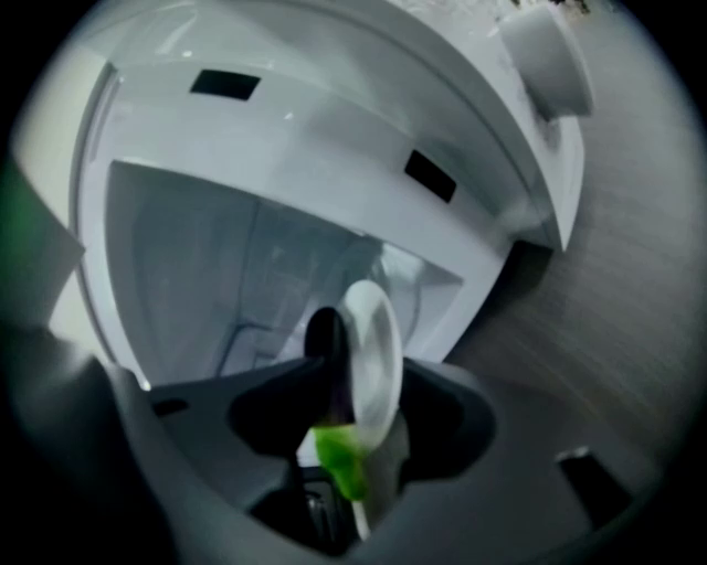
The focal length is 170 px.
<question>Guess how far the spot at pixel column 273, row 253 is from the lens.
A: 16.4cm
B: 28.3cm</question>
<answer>B: 28.3cm</answer>
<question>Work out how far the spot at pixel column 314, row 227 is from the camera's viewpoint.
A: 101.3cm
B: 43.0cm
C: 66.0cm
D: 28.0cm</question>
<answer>D: 28.0cm</answer>
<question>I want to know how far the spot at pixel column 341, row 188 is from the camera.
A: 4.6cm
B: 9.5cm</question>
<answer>A: 4.6cm</answer>
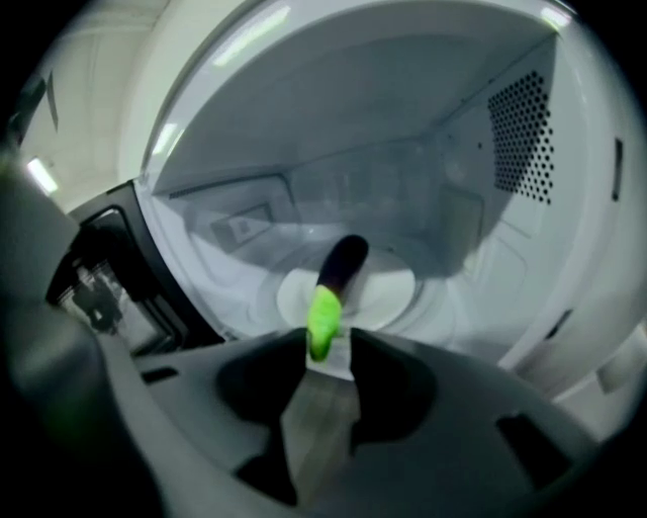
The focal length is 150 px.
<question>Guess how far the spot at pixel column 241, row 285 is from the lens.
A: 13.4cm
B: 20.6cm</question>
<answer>B: 20.6cm</answer>
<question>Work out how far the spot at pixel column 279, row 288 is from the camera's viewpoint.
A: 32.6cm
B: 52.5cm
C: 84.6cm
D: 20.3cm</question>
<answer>D: 20.3cm</answer>
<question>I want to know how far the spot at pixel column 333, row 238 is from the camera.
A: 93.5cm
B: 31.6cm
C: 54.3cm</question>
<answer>B: 31.6cm</answer>
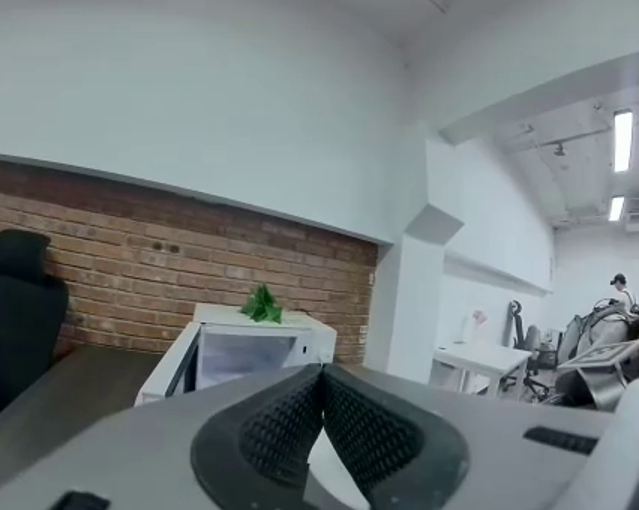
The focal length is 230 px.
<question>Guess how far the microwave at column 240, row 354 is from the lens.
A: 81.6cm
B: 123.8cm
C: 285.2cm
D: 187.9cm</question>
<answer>A: 81.6cm</answer>
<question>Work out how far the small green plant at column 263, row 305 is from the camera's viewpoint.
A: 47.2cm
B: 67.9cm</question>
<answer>B: 67.9cm</answer>
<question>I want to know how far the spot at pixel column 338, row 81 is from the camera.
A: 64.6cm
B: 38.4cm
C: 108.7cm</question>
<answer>C: 108.7cm</answer>
